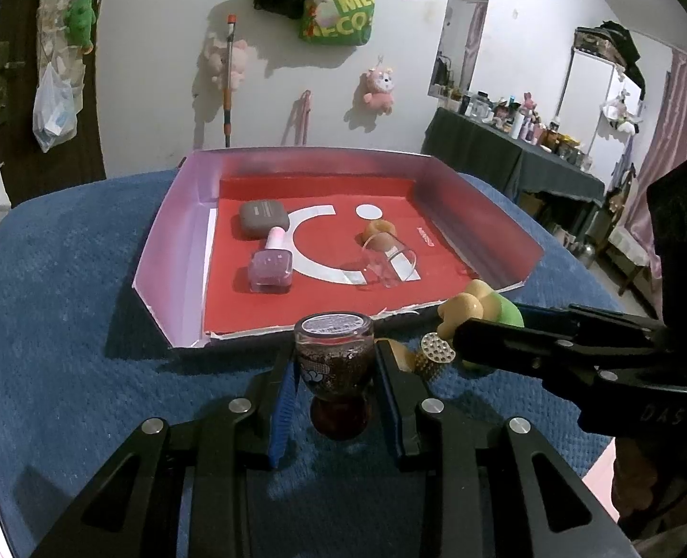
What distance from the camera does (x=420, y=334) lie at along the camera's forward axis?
0.743 feet

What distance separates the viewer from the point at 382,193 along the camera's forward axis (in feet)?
1.259

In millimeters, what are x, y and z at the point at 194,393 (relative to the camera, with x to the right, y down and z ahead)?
(-93, 73, 158)

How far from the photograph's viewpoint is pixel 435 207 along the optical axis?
0.385m

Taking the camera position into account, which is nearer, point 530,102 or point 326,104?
point 326,104

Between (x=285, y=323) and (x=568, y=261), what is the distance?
450 millimetres

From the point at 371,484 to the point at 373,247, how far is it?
224mm

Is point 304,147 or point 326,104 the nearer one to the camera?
point 304,147

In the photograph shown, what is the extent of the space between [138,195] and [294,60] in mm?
1202

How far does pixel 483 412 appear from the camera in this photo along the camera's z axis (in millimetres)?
179

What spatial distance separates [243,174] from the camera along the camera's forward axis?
0.317 metres

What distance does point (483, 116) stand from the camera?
1.335 metres

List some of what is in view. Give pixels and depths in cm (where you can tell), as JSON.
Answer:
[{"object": "purple nail polish bottle", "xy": [273, 268], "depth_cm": 22.5}, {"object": "tan disc", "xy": [401, 351]}, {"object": "tray", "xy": [174, 238], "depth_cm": 20.8}, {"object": "clear glass cup", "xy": [386, 266]}, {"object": "grey rounded case", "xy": [263, 216], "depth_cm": 28.2}, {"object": "gold studded cap", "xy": [433, 358], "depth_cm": 17.7}]

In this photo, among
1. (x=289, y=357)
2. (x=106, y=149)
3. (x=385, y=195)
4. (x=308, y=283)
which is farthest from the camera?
(x=106, y=149)

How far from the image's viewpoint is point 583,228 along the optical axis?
5.471 ft

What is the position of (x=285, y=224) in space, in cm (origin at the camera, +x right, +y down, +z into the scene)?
(-5.9, -5.5, 29.0)

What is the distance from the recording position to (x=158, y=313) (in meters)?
0.150

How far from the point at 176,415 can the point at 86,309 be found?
0.442 feet
